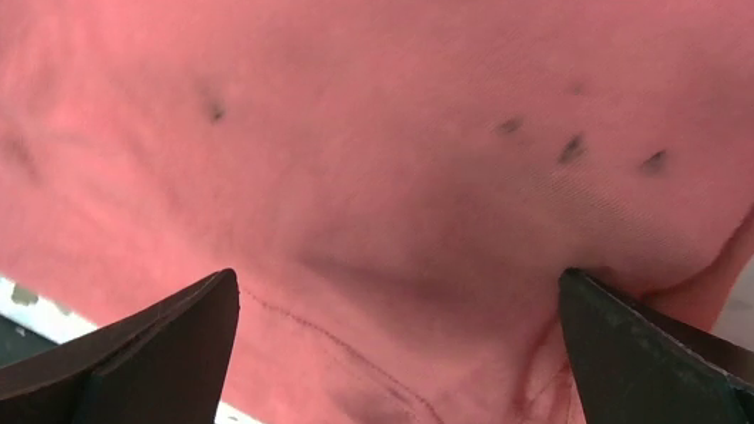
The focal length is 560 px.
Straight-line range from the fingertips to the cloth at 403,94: 5.0 cm.
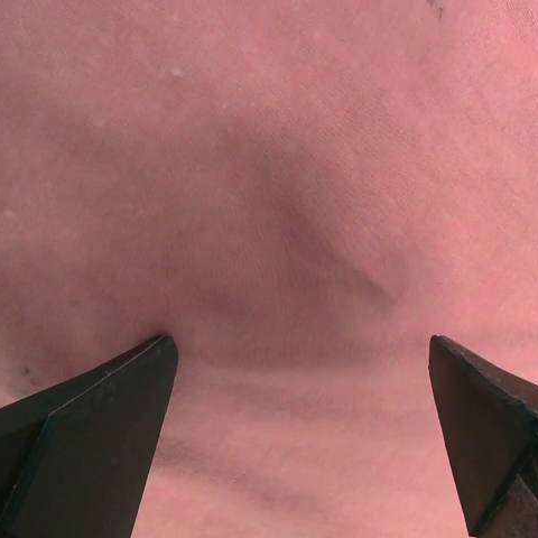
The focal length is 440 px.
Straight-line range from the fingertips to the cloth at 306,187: 5.3 cm.
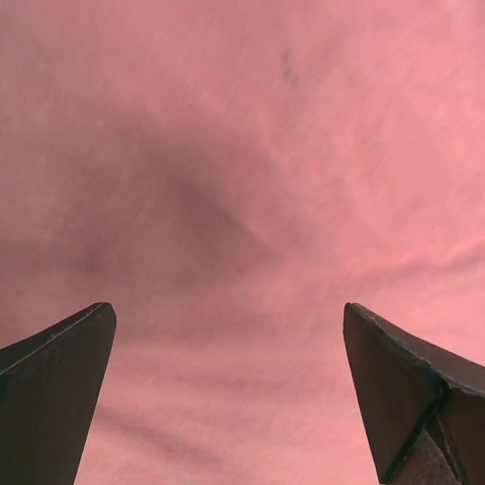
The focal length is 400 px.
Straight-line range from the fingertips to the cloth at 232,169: 6.5 cm.
